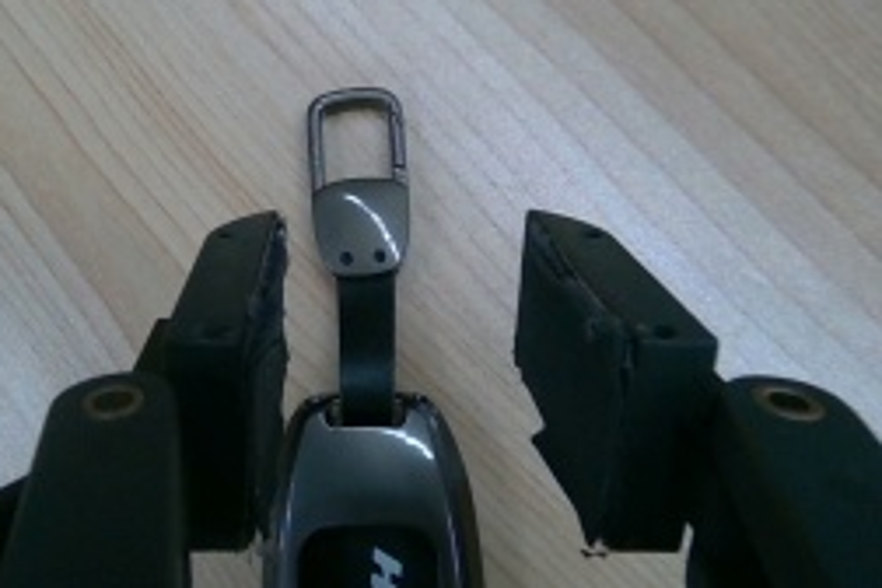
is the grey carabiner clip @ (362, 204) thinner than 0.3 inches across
No
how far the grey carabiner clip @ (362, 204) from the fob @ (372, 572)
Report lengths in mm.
72 millimeters
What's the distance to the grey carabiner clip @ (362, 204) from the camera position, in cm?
16 centimeters
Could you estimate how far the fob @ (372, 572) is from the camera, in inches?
6 inches
